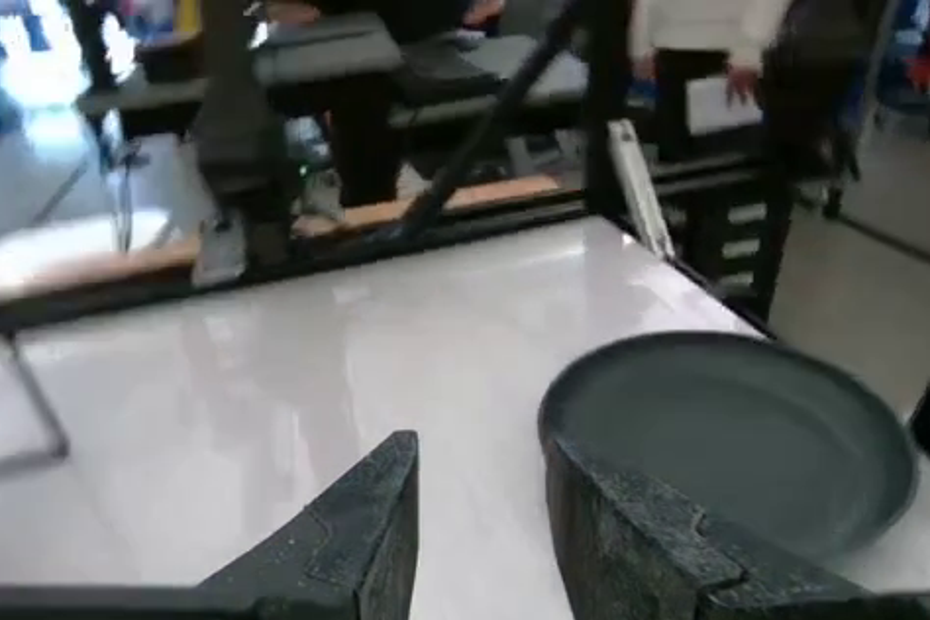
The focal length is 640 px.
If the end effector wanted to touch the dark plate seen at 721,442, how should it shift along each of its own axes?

16.8 cm to the right, then 12.5 cm down, then 25.1 cm forward

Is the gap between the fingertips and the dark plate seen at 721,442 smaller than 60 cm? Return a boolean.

true

